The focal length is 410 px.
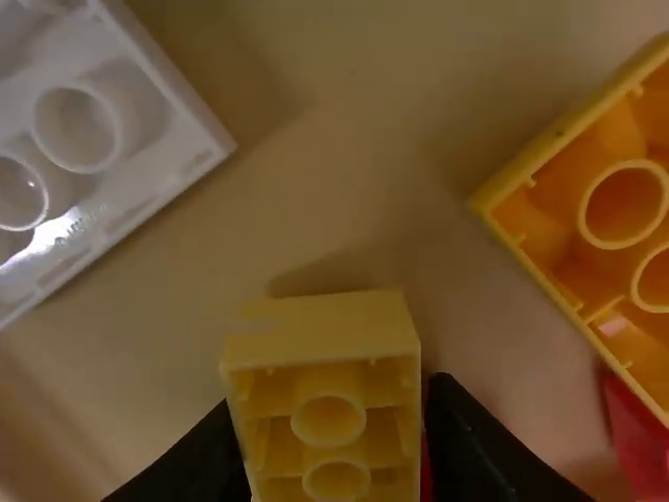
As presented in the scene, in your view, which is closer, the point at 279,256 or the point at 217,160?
the point at 217,160

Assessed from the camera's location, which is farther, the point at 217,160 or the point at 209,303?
the point at 209,303

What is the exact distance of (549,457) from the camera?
11.2 centimetres

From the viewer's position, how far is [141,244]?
0.08m

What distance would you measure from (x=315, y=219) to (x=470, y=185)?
0.103 ft

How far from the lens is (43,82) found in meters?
0.06

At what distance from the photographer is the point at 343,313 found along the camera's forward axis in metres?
0.08

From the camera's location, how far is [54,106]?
2.48 inches

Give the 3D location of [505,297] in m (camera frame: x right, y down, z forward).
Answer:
(0.036, 0.010, 0.091)

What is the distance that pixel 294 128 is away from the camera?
0.07m

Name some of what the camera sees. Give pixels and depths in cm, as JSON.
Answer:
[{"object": "white block", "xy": [78, 136], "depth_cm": 6.5}, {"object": "yellow-orange block", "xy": [618, 220], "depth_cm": 6.6}, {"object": "small yellow block", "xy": [327, 335], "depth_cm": 7.1}]

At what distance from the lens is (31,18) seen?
0.06 m

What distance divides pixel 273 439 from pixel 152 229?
47mm

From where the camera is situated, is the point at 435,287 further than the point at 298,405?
Yes

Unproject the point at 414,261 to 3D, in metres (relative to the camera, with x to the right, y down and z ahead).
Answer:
(0.015, 0.001, 0.087)

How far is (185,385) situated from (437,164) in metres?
0.08

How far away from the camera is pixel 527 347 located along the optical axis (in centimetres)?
9.7

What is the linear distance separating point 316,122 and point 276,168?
1.1cm
